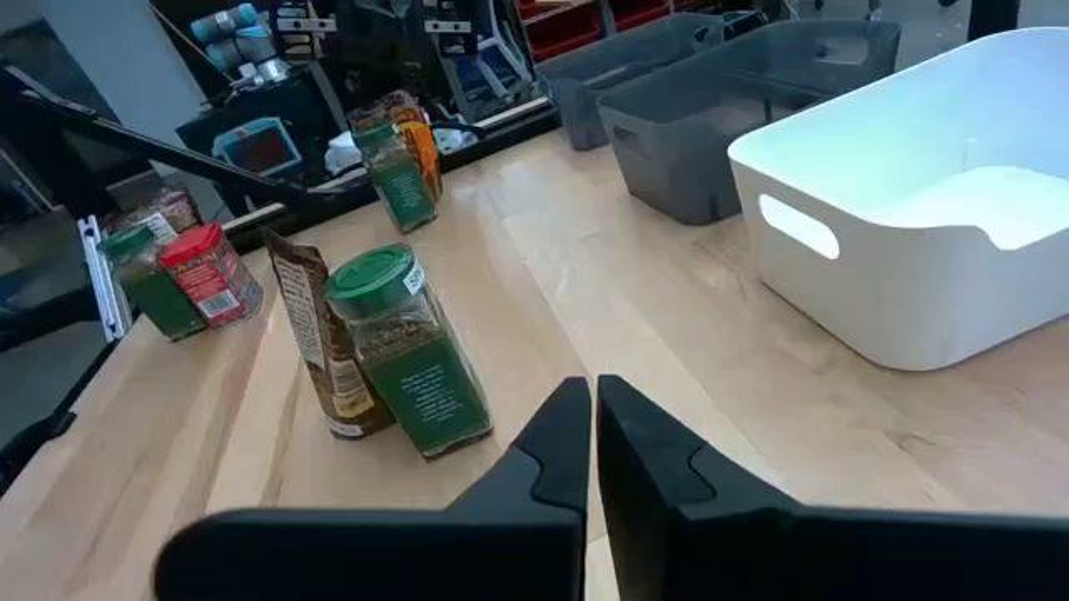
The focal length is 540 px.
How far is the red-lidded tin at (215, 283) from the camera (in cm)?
48.1
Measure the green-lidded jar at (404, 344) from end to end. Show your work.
True size: about 11.0 cm
Opposite edges: (360, 255), (456, 447)
Size in pixels = sqrt((456 - 360)^2 + (447 - 255)^2) = 215 px
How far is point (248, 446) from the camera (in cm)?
34.9
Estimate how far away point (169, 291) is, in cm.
49.3
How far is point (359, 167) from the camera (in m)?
0.837
